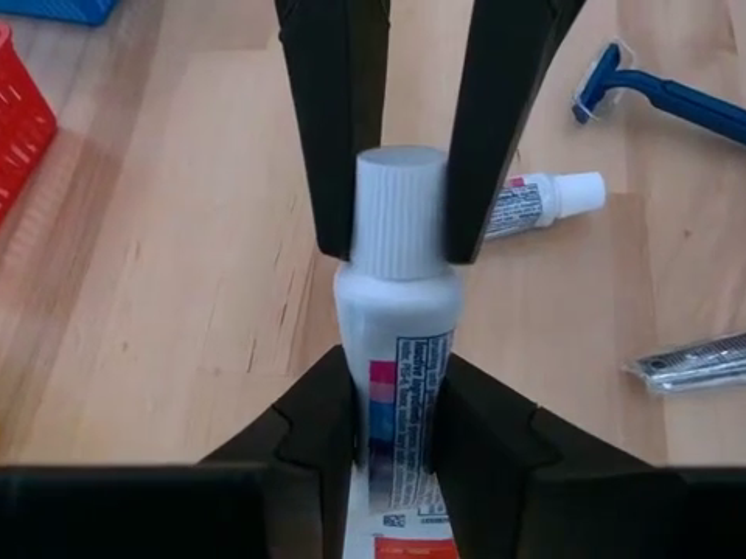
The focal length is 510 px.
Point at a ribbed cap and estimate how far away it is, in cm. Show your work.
Location: (397, 253)
Endpoints: (399, 146), (399, 278)
Size in the image = 278 - 146 = 132 px
Real size ≈ 2.1 cm
Distance from the camera = focal length · real size / size in the image = 510 · 2.1 / 132 = 8.1 cm
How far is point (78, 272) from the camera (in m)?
0.241
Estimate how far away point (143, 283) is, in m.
0.233
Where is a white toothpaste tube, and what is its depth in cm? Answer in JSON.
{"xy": [397, 286], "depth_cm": 7.9}
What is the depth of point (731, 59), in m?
0.231
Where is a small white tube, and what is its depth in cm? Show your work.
Location: (538, 199)
Endpoints: (536, 175), (548, 226)
Size in the image = √((548 - 536)² + (226 - 175)²) = 52 px
Real size ≈ 2.1 cm
Distance from the camera = focal length · real size / size in the image = 510 · 2.1 / 52 = 20.6 cm
